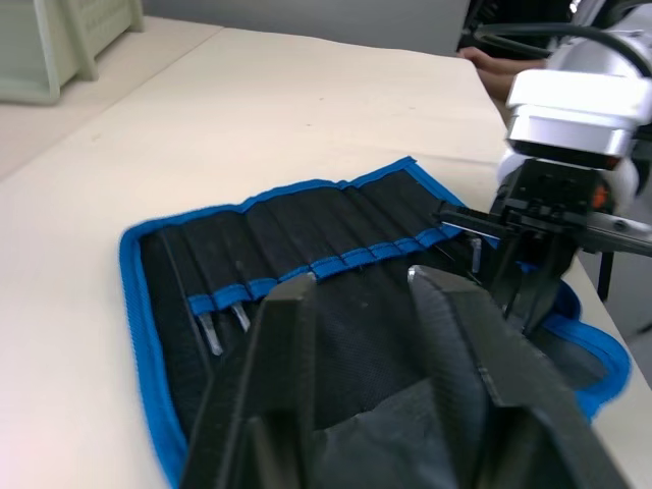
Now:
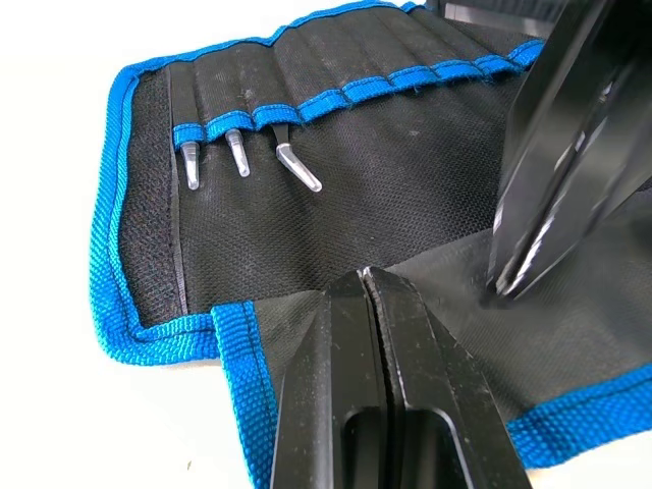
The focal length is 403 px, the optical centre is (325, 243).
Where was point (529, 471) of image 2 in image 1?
out of view
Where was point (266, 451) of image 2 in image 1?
out of view
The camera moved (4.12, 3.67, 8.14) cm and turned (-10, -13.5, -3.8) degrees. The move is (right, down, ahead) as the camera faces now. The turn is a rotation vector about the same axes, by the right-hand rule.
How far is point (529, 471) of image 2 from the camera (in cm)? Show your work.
Same point in image 1: out of view, so can't triangulate
Depth by eye ≈ 7.6 cm
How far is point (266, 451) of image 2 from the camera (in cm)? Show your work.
Same point in image 1: out of view, so can't triangulate
Depth by eye ≈ 7.6 cm
